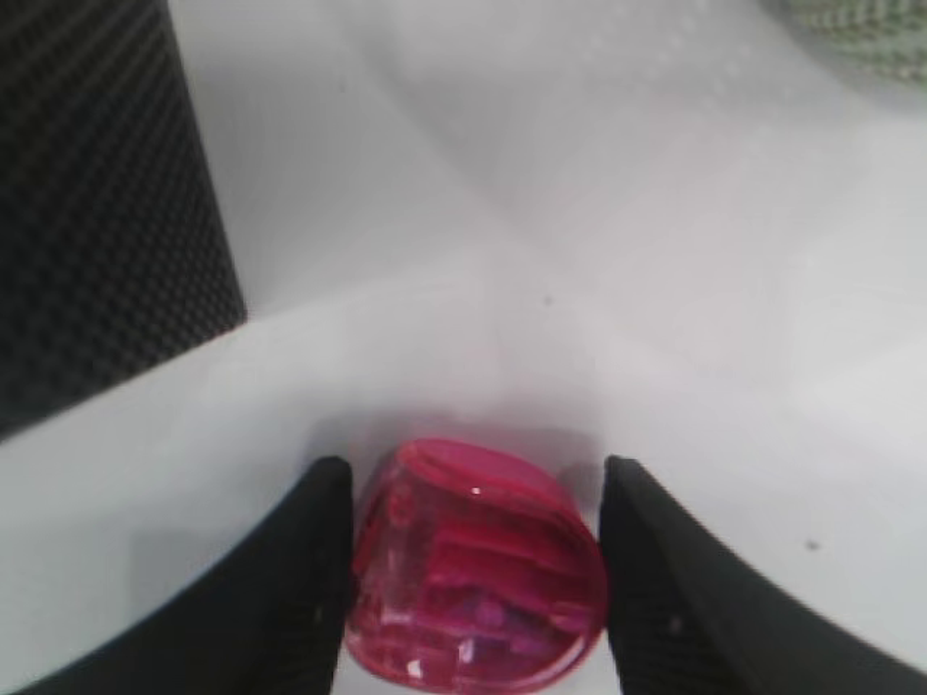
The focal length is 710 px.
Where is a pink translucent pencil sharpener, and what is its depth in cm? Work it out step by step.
Location: (481, 572)
Edges: (355, 554), (606, 590)
Apparent span = √((606 − 355)² + (590 − 554)²) = 254 px
Physical span ≈ 3.8 cm
Depth = focal length × physical span ÷ apparent span = 710 × 3.8 ÷ 254 = 10.6 cm
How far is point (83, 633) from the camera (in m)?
0.12
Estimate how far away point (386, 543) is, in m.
0.11
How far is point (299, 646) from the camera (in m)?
0.09
